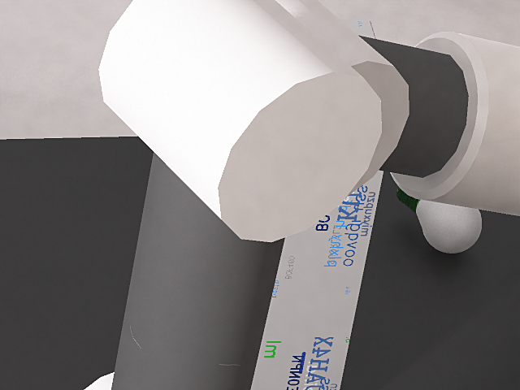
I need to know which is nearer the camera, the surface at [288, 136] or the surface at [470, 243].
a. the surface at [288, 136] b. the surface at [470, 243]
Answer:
a
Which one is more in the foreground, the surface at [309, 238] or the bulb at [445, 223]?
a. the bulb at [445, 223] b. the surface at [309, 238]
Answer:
b
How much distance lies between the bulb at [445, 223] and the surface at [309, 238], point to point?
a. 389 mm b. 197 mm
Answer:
b
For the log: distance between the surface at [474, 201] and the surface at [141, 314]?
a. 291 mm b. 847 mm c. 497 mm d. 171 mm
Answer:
d
